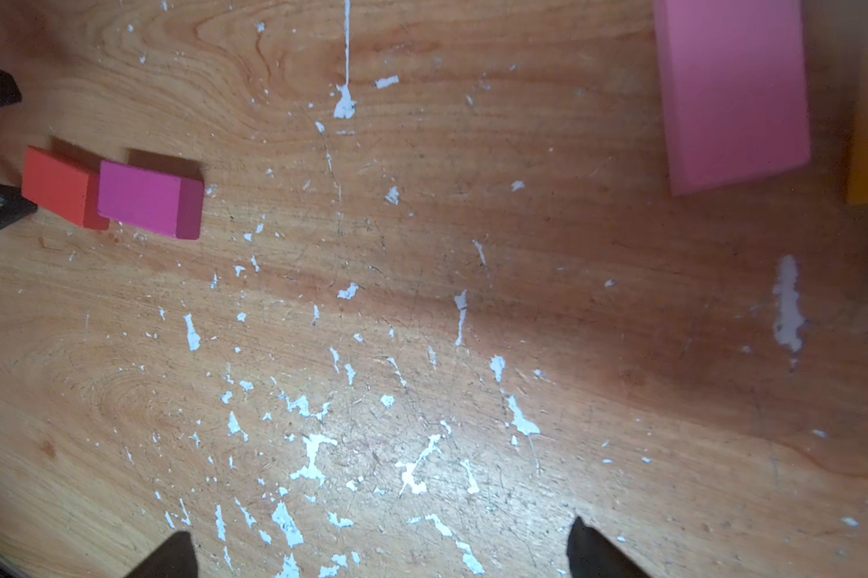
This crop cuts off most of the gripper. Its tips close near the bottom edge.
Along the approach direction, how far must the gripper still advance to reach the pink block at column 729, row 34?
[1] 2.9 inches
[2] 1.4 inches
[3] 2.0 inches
[1] 2.9 inches

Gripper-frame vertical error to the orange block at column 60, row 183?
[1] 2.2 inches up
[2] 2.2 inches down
[1] 2.2 inches up

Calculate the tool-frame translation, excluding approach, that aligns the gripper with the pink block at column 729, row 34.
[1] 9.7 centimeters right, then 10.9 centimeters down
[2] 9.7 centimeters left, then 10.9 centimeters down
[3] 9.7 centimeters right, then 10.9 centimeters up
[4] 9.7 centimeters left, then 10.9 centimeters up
[3] 9.7 centimeters right, then 10.9 centimeters up

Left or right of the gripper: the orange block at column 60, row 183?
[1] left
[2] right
[1] left

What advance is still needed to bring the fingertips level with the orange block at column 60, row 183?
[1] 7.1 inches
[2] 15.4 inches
[1] 7.1 inches

